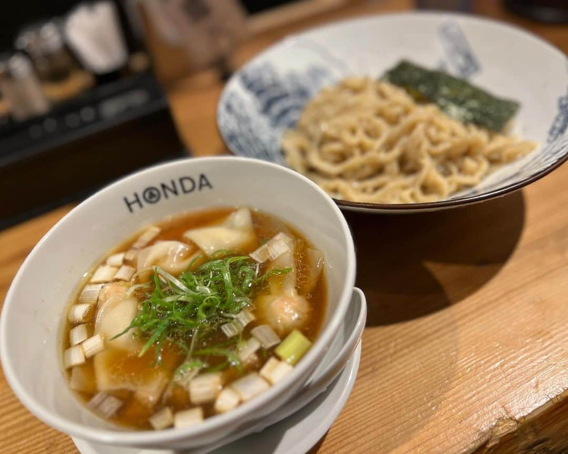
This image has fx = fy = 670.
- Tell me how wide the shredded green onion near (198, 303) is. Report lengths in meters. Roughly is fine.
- 0.05 m, roughly.
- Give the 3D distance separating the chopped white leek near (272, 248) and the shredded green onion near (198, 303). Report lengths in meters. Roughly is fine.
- Around 0.04 m, point to point.
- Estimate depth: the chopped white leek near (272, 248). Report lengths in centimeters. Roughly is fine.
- That's 29 cm.
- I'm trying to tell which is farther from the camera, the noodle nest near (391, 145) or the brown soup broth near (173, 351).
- Farther: the noodle nest
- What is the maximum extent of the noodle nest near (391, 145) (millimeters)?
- Probably 144 mm.
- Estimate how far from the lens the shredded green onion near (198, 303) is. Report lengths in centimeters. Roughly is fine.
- About 27 cm from the camera.
